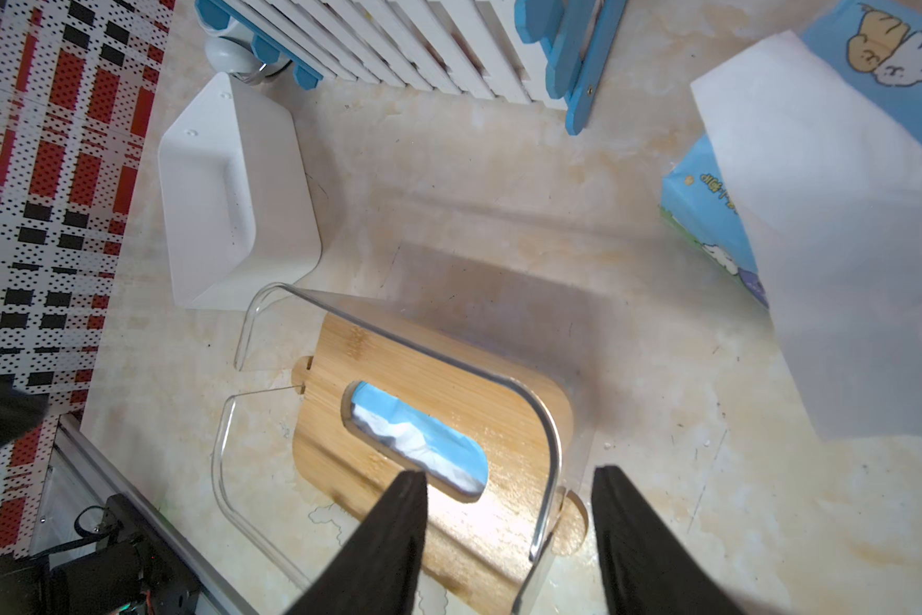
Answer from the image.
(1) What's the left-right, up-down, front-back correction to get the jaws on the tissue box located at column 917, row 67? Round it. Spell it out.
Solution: fifteen centimetres to the right, ten centimetres up, nine centimetres forward
